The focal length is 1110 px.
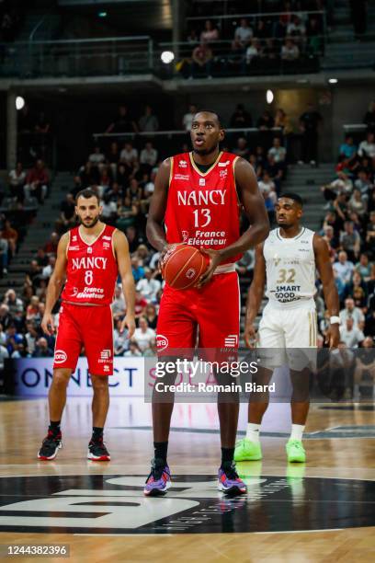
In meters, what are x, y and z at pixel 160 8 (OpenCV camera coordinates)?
(-0.71, -7.11, 28.92)

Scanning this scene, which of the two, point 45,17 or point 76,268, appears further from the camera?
point 45,17

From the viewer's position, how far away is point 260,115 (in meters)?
27.9

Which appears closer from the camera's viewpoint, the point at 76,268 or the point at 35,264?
the point at 76,268

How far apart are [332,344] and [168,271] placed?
2324 mm

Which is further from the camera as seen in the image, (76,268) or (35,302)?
(35,302)

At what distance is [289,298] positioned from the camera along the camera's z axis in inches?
332

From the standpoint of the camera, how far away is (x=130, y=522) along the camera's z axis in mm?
5324

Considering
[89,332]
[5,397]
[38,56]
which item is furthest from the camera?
[38,56]

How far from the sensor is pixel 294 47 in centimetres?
2489

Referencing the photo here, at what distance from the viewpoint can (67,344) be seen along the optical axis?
8648 mm

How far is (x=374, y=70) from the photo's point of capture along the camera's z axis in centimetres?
2472

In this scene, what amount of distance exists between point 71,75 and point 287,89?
17.4ft

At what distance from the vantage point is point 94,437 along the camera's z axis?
851 cm

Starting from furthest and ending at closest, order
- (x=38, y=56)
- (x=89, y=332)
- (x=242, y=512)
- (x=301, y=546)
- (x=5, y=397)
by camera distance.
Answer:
(x=38, y=56) → (x=5, y=397) → (x=89, y=332) → (x=242, y=512) → (x=301, y=546)

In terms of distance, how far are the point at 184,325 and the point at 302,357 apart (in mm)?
2148

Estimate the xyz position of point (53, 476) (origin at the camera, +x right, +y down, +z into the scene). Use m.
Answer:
(-0.87, 1.27, 7.23)

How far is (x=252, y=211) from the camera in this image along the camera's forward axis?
6.48 metres

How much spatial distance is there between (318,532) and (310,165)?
2010 centimetres

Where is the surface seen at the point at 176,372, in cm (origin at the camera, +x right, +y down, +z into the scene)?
(-7, 53, 644)

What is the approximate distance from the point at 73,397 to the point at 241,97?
42.4 feet

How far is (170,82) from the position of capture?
85.8ft

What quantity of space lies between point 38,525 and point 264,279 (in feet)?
12.7
